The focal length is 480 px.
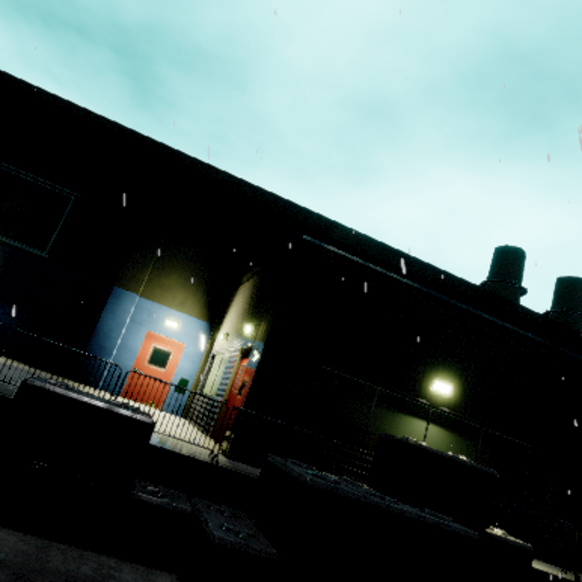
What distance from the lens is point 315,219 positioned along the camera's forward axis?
1970 centimetres

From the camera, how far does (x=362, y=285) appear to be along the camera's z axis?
11.7 meters

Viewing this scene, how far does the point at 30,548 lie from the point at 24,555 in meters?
0.27

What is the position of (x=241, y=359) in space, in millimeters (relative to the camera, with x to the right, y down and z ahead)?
(-1388, 1845, 13362)

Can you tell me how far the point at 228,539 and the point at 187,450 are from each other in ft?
9.04

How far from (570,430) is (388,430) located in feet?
16.4

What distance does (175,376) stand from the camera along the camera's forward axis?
1769 centimetres

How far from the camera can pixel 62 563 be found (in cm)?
599

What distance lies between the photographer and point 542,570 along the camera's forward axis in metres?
10.2

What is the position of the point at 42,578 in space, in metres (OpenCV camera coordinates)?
(-2.77, 3.17, 5.45)

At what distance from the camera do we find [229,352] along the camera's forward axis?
595 inches

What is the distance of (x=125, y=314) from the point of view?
56.4 ft

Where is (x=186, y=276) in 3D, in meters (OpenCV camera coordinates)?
(-4.07, -0.60, 18.32)

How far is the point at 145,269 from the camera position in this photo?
57.9ft

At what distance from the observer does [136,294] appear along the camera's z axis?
17407mm
